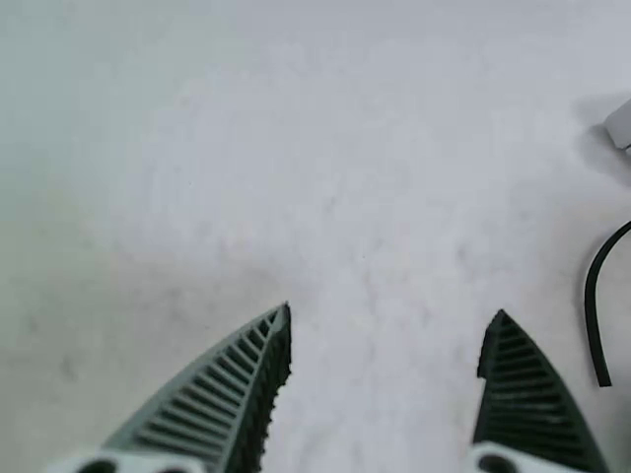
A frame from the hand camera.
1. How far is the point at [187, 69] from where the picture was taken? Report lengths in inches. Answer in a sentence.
The camera depth at the point at [187, 69] is 10.0 in.
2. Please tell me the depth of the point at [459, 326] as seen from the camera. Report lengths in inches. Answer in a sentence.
Seen from the camera, the point at [459, 326] lies at a depth of 8.1 in.
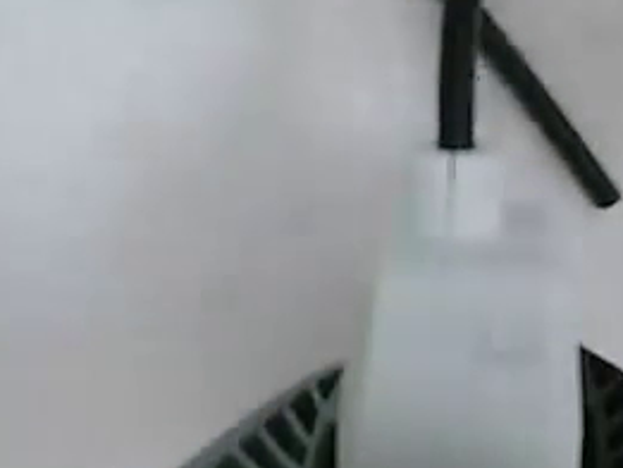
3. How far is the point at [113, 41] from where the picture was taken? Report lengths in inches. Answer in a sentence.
The camera depth at the point at [113, 41] is 5.1 in.
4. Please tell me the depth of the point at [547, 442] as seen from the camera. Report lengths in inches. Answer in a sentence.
Seen from the camera, the point at [547, 442] lies at a depth of 4.0 in.
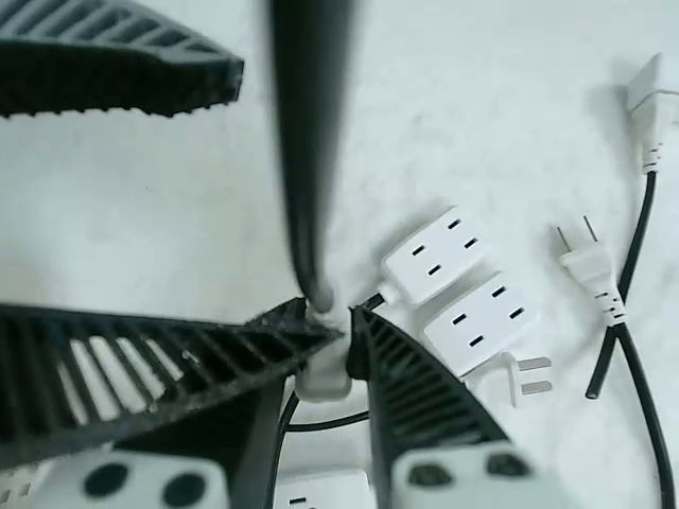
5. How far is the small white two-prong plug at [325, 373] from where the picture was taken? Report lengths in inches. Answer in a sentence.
The camera depth at the small white two-prong plug at [325, 373] is 5.0 in.
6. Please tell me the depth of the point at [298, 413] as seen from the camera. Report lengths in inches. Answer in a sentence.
Seen from the camera, the point at [298, 413] lies at a depth of 8.7 in.
